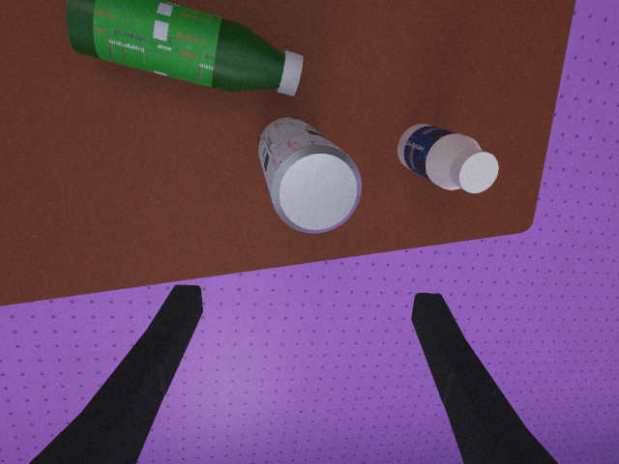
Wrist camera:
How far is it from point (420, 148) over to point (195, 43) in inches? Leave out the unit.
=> 7
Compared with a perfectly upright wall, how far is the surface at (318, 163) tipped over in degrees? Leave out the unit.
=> 90
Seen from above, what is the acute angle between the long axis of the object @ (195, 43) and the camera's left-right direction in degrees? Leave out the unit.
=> 14
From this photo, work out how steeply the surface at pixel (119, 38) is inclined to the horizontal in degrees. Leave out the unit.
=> 17
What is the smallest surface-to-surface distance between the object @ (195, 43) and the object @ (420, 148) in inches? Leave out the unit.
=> 4
